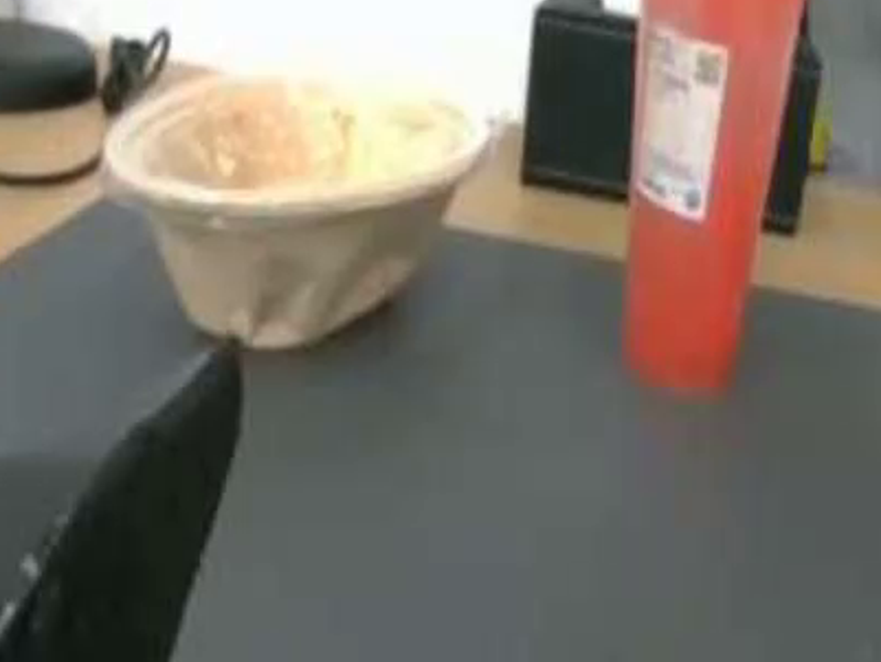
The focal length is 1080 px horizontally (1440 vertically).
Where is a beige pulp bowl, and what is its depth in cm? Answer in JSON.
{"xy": [295, 199], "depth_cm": 42.5}
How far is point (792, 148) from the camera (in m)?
0.743
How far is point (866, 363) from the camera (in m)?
0.567
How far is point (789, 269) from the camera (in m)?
0.690
